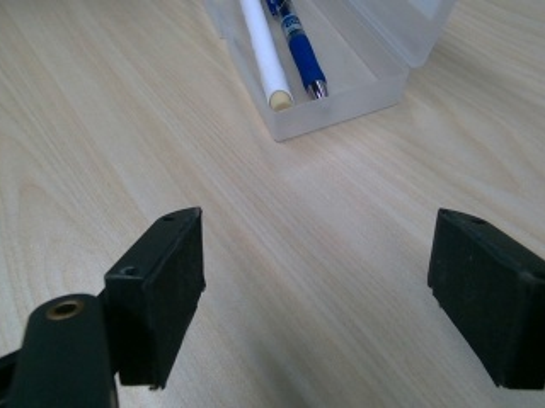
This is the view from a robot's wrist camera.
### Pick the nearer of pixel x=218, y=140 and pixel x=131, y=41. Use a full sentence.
Between pixel x=218, y=140 and pixel x=131, y=41, the one more in the foreground is pixel x=218, y=140.

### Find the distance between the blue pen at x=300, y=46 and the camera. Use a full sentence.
The blue pen at x=300, y=46 appears at a camera distance of 0.198 m.

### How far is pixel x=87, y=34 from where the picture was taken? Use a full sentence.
Seen from the camera, pixel x=87, y=34 lies at a depth of 0.237 m.

